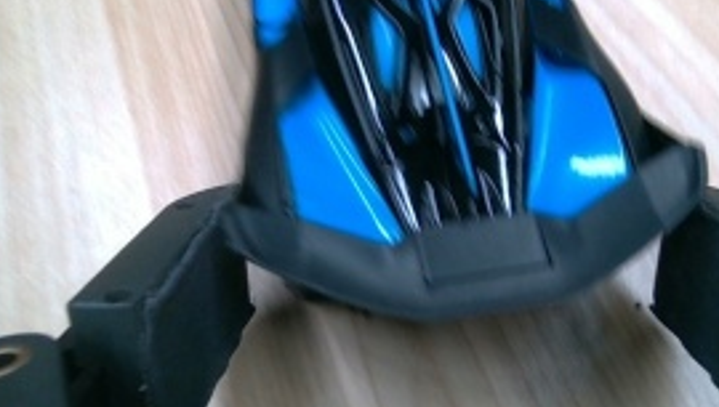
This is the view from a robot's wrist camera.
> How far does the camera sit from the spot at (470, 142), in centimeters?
The camera is 7.7 cm from the spot at (470, 142).
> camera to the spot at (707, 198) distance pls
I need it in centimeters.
7.7 cm.
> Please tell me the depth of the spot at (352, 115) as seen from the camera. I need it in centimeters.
8.1 cm from the camera.
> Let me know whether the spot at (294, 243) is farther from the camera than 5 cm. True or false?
True
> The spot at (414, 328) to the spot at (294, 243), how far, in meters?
About 0.041 m, straight-line.
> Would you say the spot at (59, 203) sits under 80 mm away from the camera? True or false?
False
